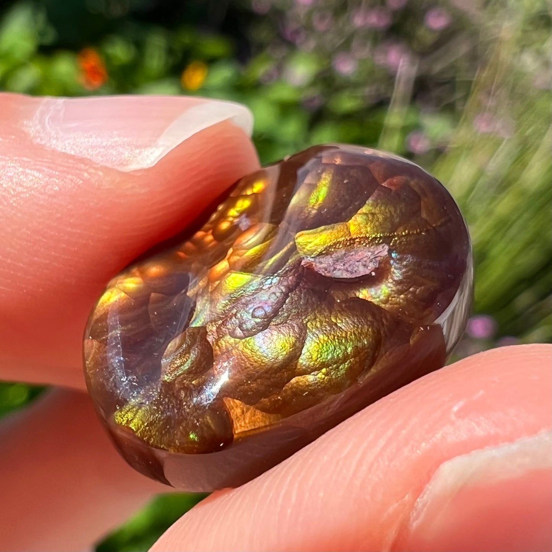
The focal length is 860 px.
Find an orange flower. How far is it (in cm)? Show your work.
Location: (91, 69)
Edges: (86, 48), (96, 88)
Span in pixels = √((96 - 86)² + (88 - 48)²) = 41 px
Physical span ≈ 3.5 cm
Depth = focal length · physical span / span in pixels = 860 · 3.5 / 41 = 73.4 cm
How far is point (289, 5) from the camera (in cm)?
78.9
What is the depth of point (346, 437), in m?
0.36
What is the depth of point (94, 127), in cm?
43.0
